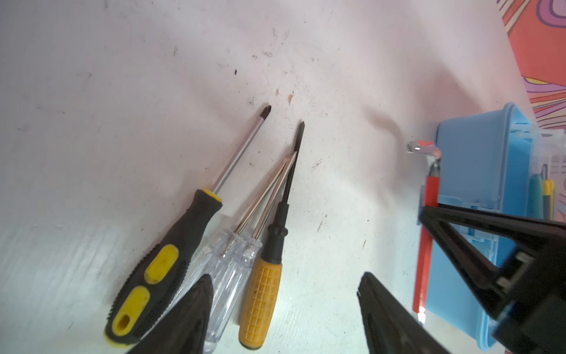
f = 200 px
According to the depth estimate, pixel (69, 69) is 10.1 cm from the camera.
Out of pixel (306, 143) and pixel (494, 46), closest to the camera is pixel (306, 143).
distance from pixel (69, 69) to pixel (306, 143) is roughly 15.1 cm
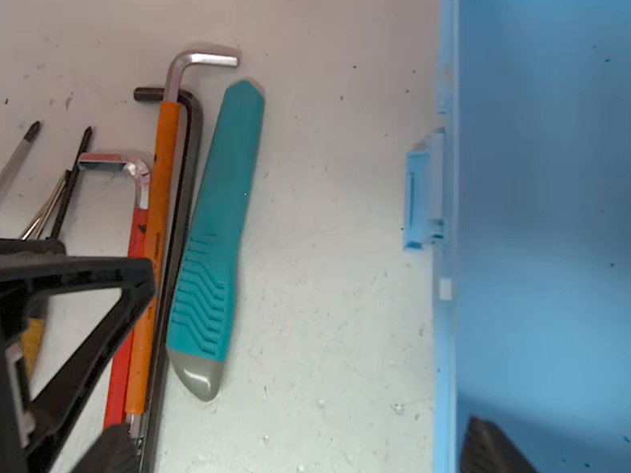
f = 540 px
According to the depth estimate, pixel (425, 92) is 28.9 cm from the camera.
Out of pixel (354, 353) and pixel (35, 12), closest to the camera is pixel (354, 353).
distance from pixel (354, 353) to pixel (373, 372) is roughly 1.2 cm
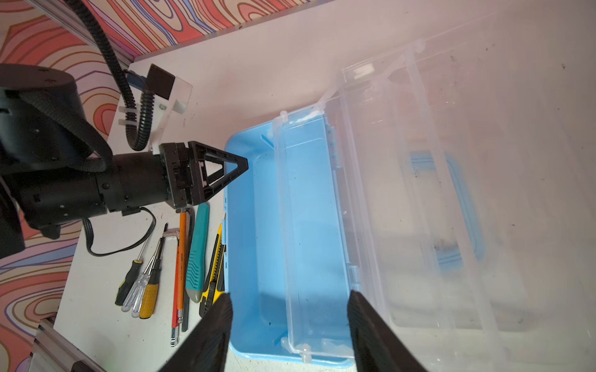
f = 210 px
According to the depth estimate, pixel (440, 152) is 26.3 cm from the camera.
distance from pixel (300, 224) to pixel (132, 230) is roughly 40.4 cm
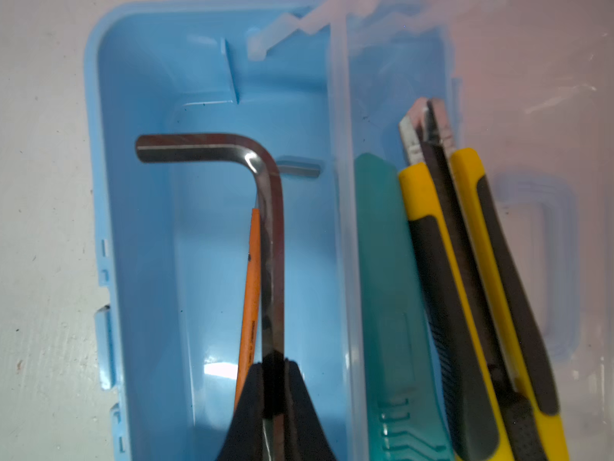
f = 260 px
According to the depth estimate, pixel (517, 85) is 20.9 cm from the camera.
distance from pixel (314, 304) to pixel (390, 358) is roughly 9.2 cm
